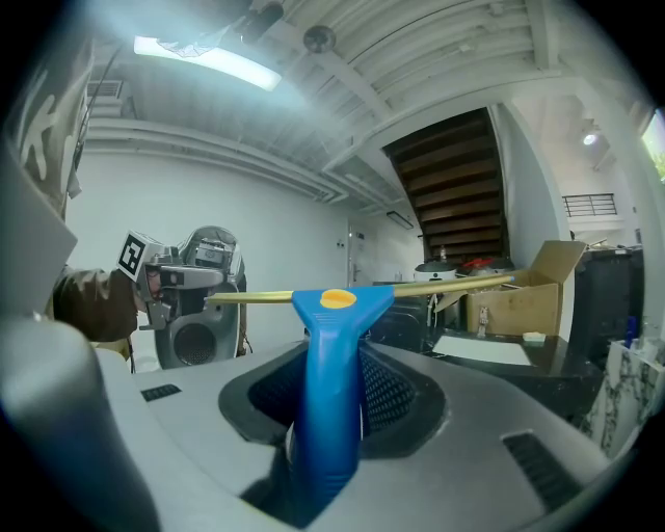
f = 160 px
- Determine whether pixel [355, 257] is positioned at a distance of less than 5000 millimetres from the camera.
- Yep
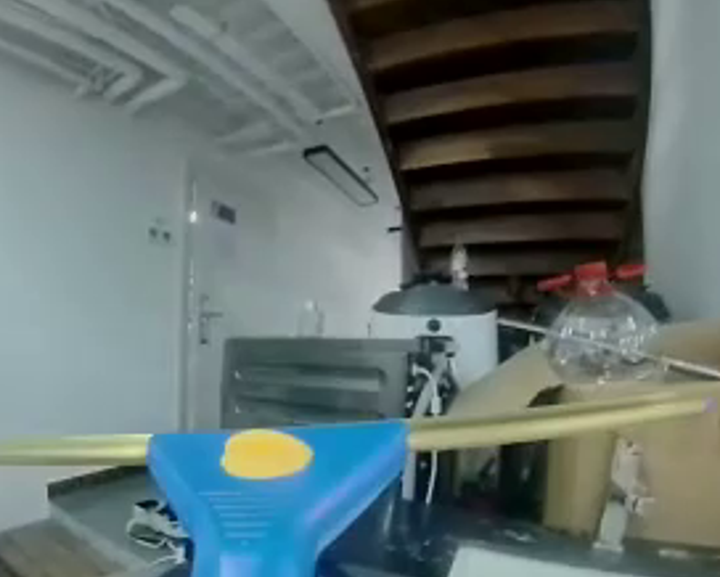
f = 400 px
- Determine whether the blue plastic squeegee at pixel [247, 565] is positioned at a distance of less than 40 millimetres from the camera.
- Nope
